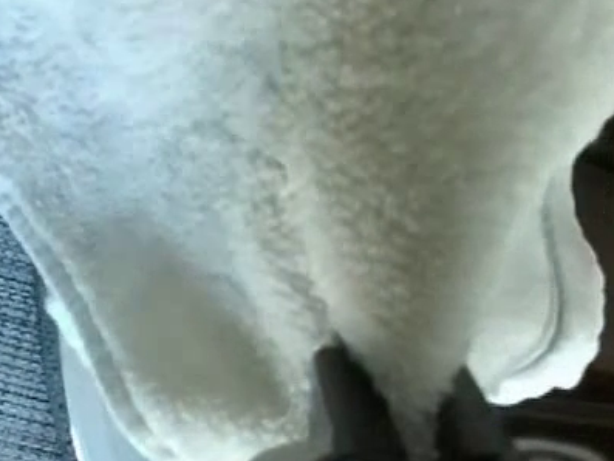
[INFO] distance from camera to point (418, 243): 16.5 centimetres
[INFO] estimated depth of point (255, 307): 18.3 centimetres
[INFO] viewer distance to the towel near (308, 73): 17.8 centimetres
